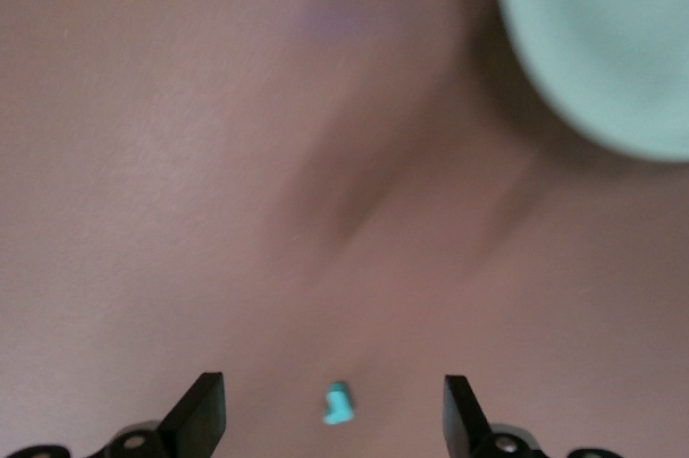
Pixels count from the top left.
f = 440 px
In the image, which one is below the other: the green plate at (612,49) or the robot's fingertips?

In the image, the robot's fingertips are below the green plate at (612,49).

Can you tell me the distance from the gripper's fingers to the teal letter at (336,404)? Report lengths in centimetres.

The fingertips are 11.4 centimetres from the teal letter at (336,404).

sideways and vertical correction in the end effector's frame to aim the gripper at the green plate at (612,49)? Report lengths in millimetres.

To center the green plate at (612,49) on the tool axis, the gripper moves 124 millimetres to the right and 138 millimetres up.

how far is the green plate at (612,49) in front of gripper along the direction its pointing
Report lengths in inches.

Something like 2.0 inches.

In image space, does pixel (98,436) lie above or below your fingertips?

In the photo, pixel (98,436) is below the fingertips.

